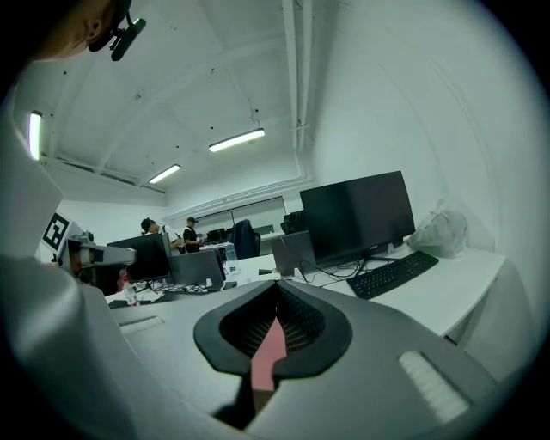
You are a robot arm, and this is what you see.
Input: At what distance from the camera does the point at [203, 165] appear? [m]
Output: It's about 3.533 m away.
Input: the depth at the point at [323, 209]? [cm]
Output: 58.3 cm or so.
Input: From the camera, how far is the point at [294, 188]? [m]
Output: Maybe 3.726 m.
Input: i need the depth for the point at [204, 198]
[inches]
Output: About 146.3 in.
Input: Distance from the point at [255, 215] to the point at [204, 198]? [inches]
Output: It comes to 67.0 in.
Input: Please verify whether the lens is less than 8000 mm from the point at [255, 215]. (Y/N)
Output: Y
